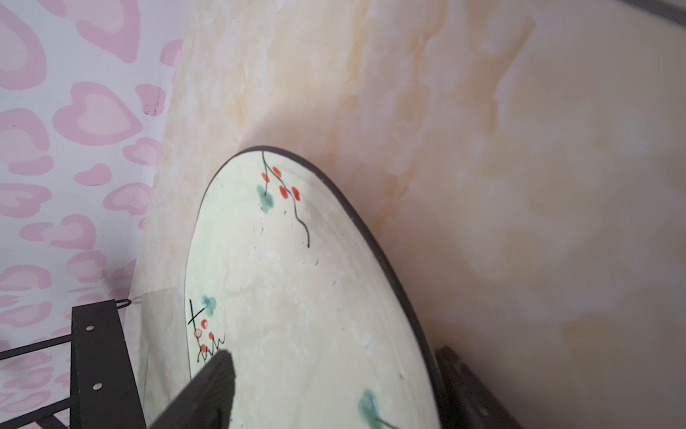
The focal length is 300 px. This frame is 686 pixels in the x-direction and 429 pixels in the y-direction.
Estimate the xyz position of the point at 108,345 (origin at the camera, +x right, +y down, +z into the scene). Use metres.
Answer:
(-0.300, 0.156, 0.379)

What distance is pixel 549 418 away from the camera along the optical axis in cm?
8.3

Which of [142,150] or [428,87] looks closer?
[428,87]

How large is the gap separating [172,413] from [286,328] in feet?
0.283

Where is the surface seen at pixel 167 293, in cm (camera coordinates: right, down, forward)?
(-19.2, 8.0, 32.3)

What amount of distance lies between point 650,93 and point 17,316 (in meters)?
0.693

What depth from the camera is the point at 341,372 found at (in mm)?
129

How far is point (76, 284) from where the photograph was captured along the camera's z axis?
45.3 centimetres

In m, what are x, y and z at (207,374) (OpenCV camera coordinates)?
(-0.037, 0.040, 0.082)

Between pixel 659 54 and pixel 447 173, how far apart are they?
0.170 ft

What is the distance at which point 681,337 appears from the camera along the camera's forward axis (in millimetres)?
66

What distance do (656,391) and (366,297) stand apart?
0.242 feet

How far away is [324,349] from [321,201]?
0.205 feet

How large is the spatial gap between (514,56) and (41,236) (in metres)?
0.525

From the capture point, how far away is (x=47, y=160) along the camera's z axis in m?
0.311

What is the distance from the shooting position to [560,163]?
78 mm

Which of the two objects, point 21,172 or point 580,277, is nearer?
point 580,277

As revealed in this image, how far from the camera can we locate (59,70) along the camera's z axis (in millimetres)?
262

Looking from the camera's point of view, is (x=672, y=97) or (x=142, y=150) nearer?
(x=672, y=97)

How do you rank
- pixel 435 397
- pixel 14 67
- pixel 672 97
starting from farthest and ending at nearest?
pixel 14 67, pixel 435 397, pixel 672 97

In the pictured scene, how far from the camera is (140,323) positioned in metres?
0.419

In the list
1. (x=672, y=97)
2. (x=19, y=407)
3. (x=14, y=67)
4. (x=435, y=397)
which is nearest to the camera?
(x=672, y=97)

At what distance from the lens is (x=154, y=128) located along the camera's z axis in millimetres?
347
